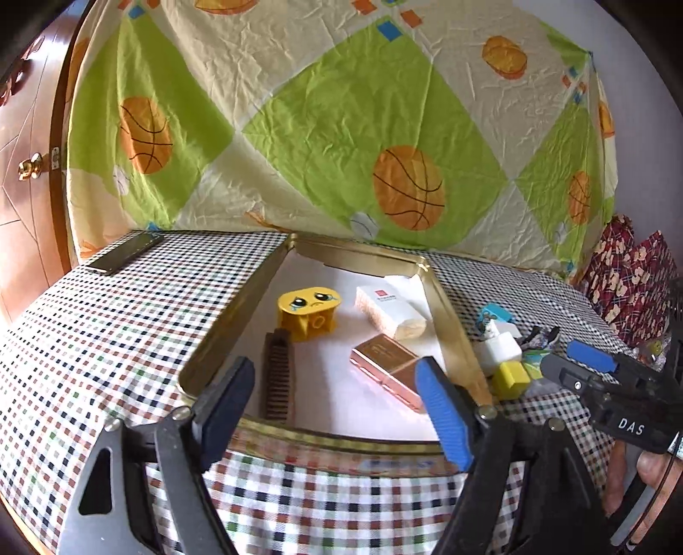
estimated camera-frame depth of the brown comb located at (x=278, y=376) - 6.9in.
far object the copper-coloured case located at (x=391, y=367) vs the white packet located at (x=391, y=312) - The white packet.
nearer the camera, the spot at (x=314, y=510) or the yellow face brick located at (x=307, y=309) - The spot at (x=314, y=510).
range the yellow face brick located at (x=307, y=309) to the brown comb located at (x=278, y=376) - 2.8in.
